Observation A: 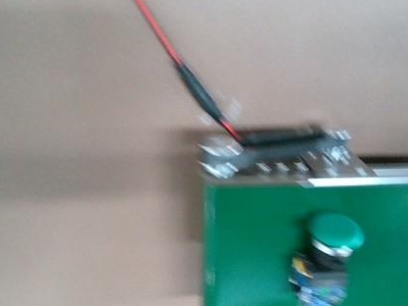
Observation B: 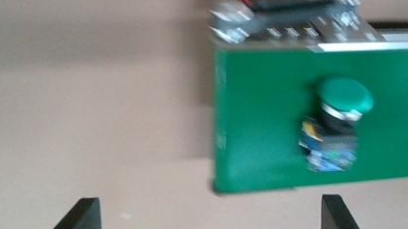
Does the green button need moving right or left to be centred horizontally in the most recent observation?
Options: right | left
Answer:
left
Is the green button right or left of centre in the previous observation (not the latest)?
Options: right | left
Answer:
right
